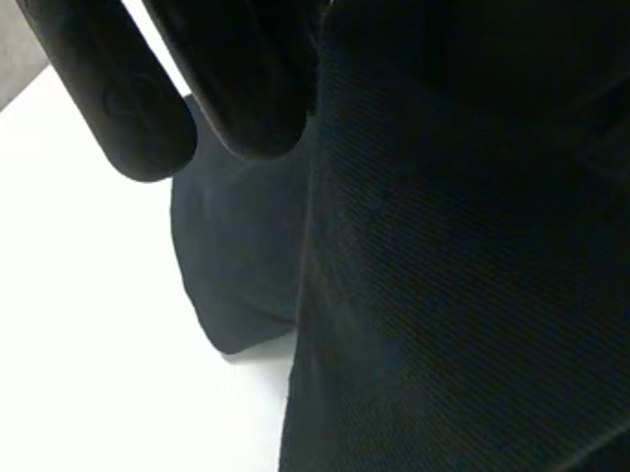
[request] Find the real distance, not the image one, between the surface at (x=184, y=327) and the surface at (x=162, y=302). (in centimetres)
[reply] 3 centimetres
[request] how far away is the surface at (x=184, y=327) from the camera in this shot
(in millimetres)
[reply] 411 millimetres
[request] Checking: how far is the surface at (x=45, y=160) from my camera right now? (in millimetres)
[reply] 565 millimetres
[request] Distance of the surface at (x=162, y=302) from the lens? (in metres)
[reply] 0.43 metres
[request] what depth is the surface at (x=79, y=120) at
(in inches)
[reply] 23 inches
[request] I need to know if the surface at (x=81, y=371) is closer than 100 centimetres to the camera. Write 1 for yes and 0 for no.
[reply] 1
